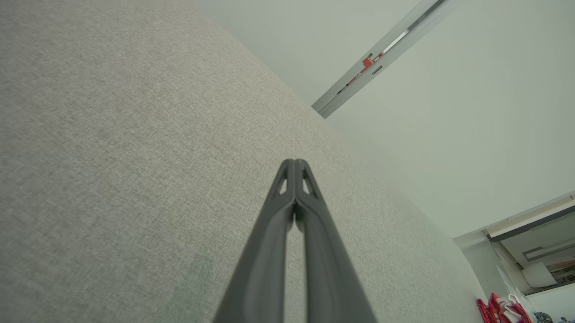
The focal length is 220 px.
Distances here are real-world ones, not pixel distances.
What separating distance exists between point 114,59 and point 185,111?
0.074m

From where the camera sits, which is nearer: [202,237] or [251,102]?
[202,237]

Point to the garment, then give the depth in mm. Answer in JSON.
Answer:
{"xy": [501, 310], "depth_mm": 404}

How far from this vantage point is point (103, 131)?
15.1 cm

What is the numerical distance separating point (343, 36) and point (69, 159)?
0.682 m

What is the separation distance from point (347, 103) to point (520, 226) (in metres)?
4.518

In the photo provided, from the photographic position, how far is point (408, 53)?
636 mm

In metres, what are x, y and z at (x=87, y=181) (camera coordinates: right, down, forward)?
(-0.123, 0.017, 0.131)

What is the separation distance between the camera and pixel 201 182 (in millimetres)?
178

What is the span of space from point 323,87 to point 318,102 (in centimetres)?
5.4

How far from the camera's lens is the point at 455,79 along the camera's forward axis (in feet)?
2.157

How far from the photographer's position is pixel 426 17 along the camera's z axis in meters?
0.580

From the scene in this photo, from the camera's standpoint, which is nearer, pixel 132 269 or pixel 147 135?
pixel 132 269

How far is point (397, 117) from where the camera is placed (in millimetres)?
756

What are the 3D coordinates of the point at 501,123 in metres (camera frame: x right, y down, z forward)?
(0.725, -0.104, 0.714)

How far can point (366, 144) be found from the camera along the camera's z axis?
83.7 cm

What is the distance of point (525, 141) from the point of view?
0.739 metres

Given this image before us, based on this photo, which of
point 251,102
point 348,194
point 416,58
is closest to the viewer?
point 251,102
